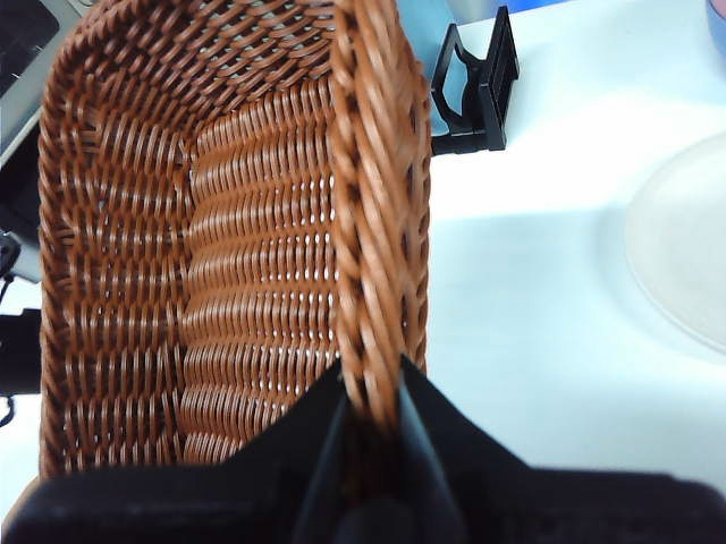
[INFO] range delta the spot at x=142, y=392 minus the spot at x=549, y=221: -20.1 cm
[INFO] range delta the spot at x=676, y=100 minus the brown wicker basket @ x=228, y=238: 22.3 cm
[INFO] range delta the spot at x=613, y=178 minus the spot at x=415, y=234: 31.4 cm
